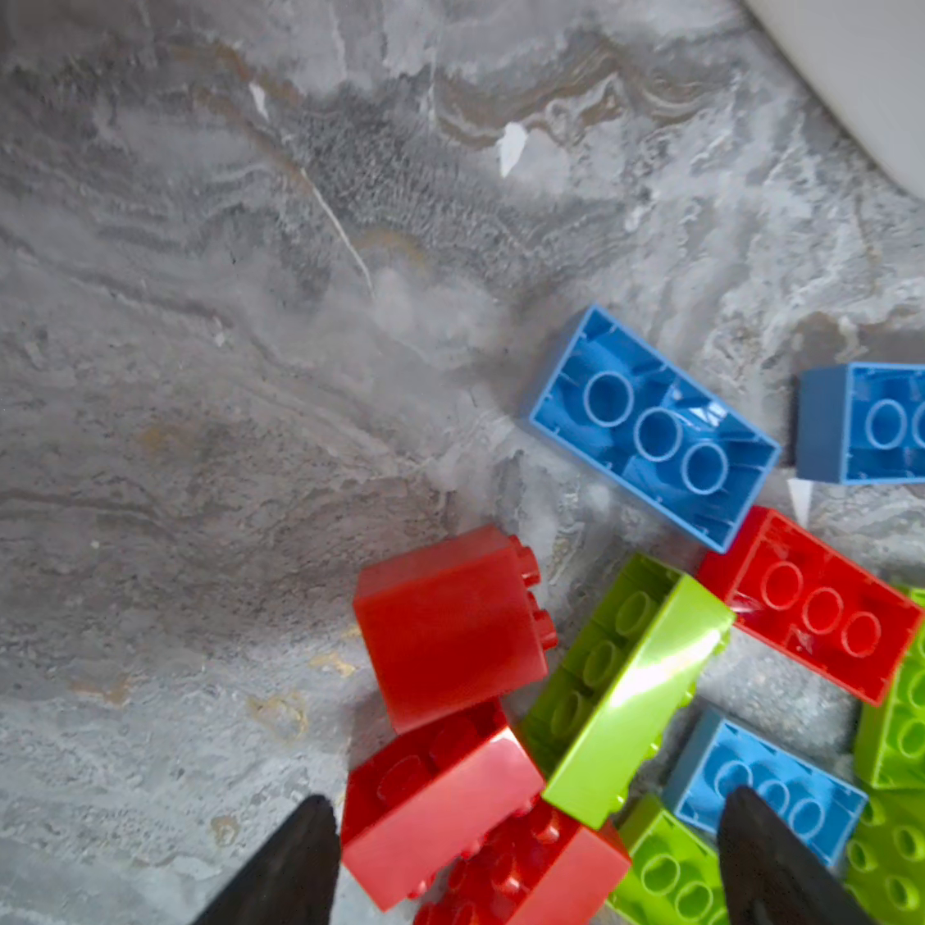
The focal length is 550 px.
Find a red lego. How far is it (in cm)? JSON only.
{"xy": [808, 603], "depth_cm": 16.0}
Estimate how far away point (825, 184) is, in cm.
16.8
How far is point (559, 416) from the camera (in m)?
0.15
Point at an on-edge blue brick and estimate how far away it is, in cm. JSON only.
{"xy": [726, 760], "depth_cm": 17.3}
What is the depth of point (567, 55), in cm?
14.7
